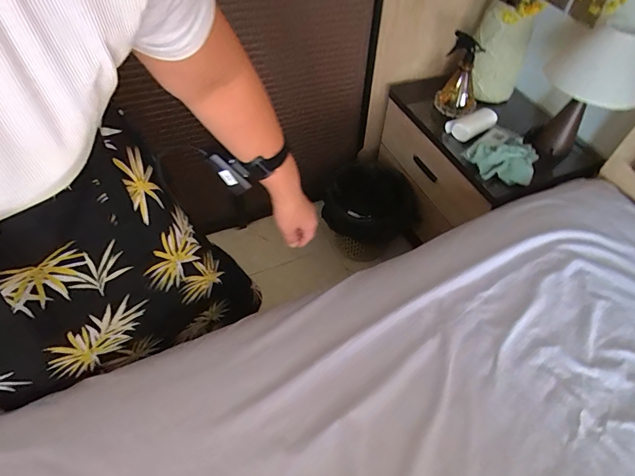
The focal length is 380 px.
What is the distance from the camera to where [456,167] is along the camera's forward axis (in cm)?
99.3

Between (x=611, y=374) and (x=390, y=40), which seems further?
(x=390, y=40)

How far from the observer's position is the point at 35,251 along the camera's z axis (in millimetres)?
513

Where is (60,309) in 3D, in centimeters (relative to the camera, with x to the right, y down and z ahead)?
(-35.5, 9.9, 56.6)

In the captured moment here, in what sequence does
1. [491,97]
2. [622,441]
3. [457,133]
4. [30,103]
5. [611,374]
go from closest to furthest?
[30,103], [622,441], [611,374], [457,133], [491,97]

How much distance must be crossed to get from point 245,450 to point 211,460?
0.04 metres

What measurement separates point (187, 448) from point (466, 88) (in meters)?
1.05

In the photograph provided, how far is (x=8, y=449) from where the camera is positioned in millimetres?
546

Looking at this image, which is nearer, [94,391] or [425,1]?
[94,391]

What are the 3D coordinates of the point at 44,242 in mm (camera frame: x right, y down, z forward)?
(-343, 6, 516)

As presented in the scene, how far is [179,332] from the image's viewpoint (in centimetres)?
80.5

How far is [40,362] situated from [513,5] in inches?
46.28

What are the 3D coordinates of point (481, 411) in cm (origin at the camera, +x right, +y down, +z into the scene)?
(25.0, 26.4, 56.6)

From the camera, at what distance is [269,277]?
54.60 inches

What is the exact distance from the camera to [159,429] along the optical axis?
22.01 inches

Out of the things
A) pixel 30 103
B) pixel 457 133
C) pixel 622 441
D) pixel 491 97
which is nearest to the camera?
pixel 30 103

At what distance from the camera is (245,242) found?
1411mm

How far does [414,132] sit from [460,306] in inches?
24.70

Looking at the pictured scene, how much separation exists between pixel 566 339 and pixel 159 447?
0.66 metres

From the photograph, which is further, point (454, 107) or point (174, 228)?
point (454, 107)

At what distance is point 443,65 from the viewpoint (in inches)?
42.39

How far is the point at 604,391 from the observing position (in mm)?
580

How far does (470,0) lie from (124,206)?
39.42 inches
